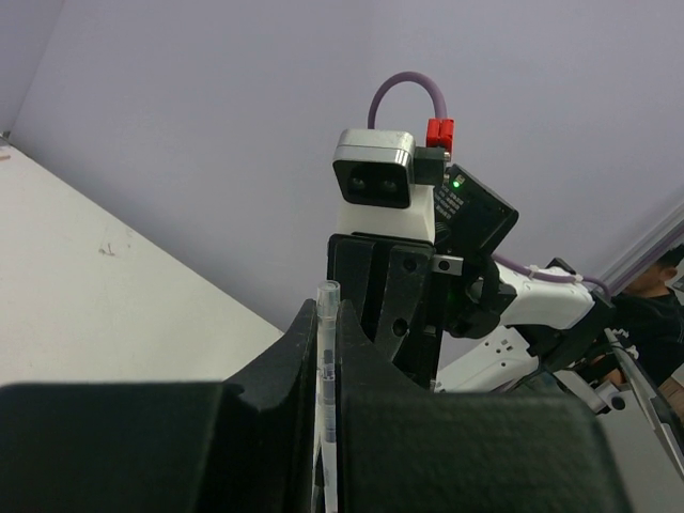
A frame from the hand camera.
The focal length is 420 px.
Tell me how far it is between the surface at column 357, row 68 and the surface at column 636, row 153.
48.6 centimetres
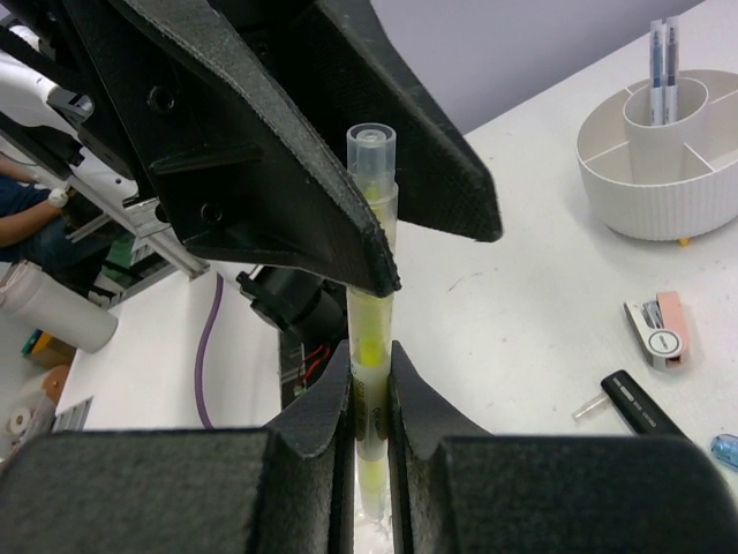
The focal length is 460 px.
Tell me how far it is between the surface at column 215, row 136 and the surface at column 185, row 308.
72.6 centimetres
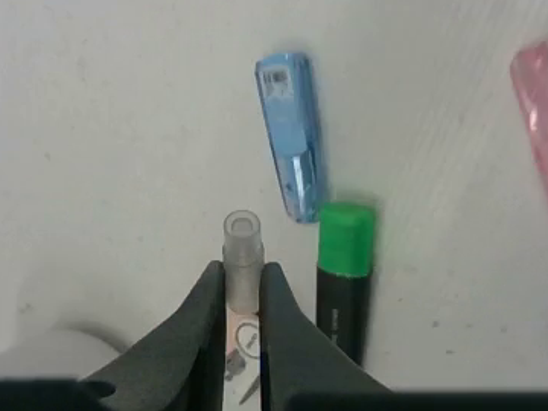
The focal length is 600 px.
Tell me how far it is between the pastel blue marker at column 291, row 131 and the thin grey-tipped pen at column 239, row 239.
15.7 centimetres
